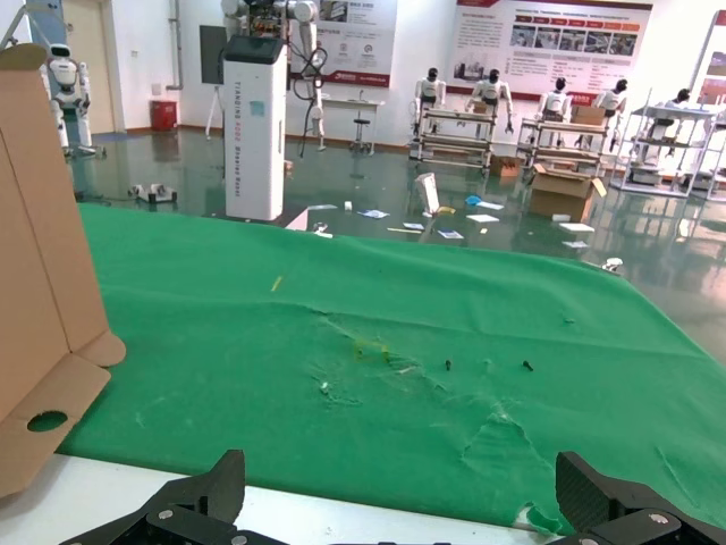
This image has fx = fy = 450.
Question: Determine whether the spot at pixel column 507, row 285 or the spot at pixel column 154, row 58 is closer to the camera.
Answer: the spot at pixel column 507, row 285

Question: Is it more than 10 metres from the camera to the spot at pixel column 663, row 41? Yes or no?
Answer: no

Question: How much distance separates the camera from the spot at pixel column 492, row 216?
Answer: 4.24 metres

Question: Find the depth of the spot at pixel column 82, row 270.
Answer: 0.42 metres

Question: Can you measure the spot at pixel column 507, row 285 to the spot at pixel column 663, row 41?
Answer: 6.56 metres

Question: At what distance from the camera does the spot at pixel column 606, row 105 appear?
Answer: 5.58 metres

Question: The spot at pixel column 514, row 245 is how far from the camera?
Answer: 3.44 metres

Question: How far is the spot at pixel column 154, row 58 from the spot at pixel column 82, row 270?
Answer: 7.67 metres

